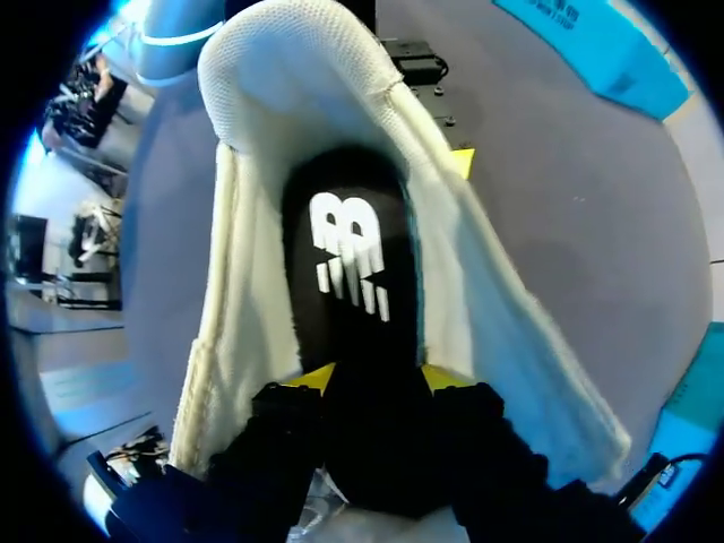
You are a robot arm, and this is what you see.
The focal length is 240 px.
Looking at point <516, 222> and point <200, 242>, what sits nearer the lens is point <516, 222>.
Along the camera's viewing axis, point <515, 123> is 13.2cm out.
Seen from the camera, point <203, 299> lies at a depth of 15.0cm.
